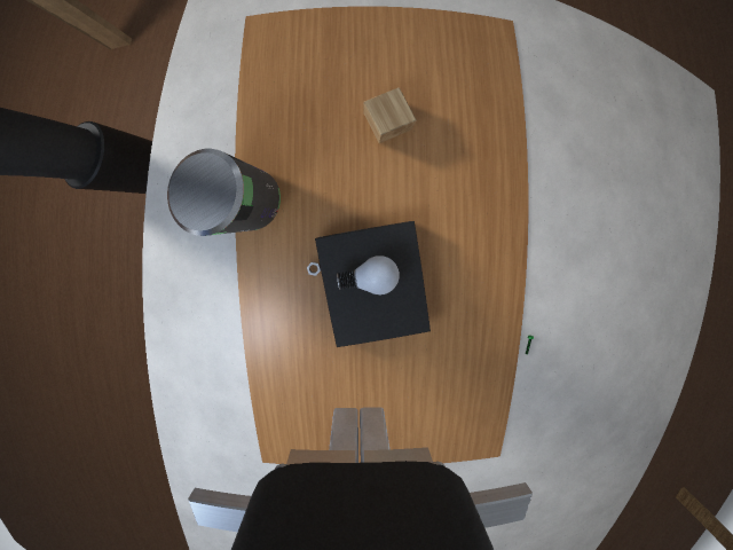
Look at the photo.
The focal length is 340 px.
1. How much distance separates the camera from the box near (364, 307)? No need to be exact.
33 cm
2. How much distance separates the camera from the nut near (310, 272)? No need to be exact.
35 cm
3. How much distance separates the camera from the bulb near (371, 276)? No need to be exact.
30 cm
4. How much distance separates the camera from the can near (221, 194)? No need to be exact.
23 cm
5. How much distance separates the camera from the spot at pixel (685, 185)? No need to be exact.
34 cm
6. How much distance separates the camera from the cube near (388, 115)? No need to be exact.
30 cm
